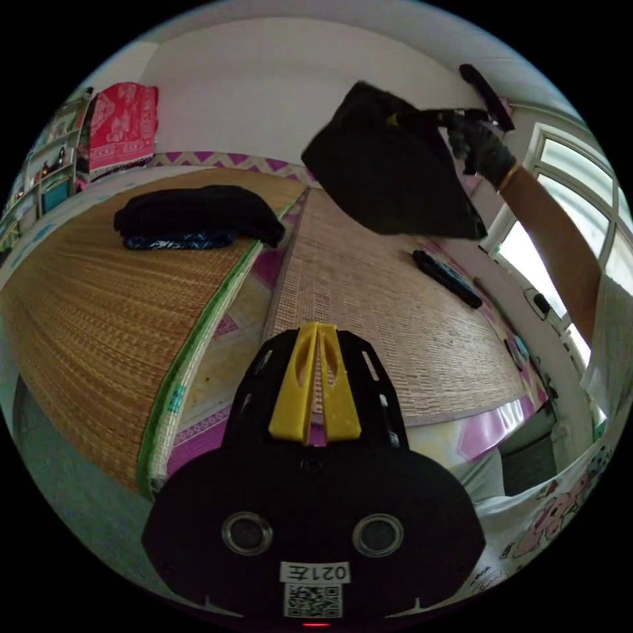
Q1. Has the spot at 233,243 got more than 10 in of space between it and the camera? (yes/no)
A1. Yes

Q2. What is the distance between the camera and the woven mat at 389,316? Answer 'N/A' if you can't see it.
A2. Roughly 18.5 in

